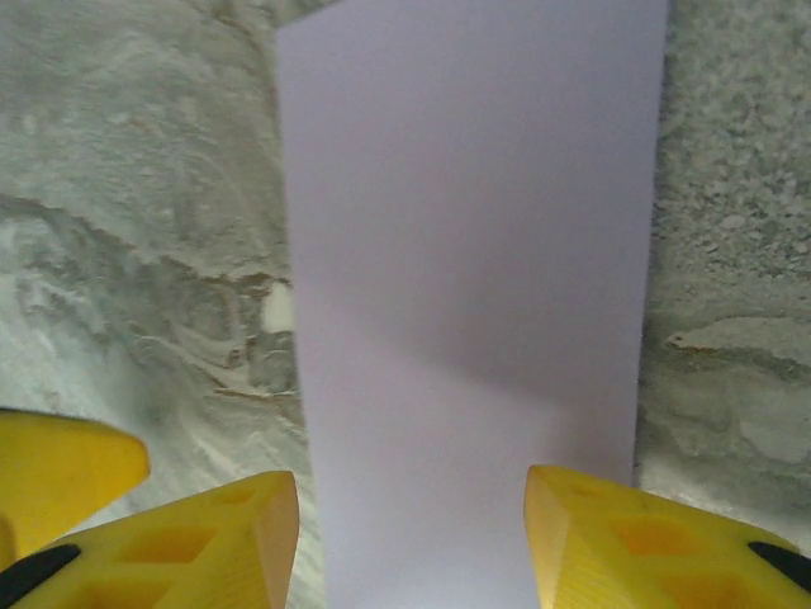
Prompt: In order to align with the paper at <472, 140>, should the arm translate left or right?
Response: Right, as far as I can tell.

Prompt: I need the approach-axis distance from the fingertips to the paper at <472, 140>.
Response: Looks like 4.5 cm.

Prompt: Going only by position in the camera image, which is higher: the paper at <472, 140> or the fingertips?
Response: The paper at <472, 140> is higher in the camera image.

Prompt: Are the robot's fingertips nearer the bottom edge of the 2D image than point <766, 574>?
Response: No.

